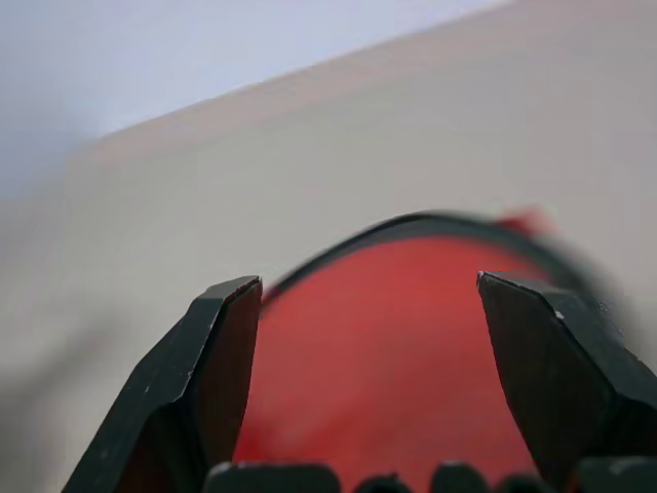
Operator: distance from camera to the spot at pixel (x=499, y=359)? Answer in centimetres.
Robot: The depth is 9.2 centimetres.
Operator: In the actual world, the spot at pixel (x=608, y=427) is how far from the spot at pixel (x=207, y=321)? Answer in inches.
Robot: About 2.6 inches, straight-line.
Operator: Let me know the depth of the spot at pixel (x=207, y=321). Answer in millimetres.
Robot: The spot at pixel (x=207, y=321) sits about 72 millimetres away.
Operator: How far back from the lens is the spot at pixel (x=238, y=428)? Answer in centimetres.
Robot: The spot at pixel (x=238, y=428) sits about 8.1 centimetres away.
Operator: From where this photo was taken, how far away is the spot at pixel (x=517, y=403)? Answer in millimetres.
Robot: Depth: 82 millimetres.
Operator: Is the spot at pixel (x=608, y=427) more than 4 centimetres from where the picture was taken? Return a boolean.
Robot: True
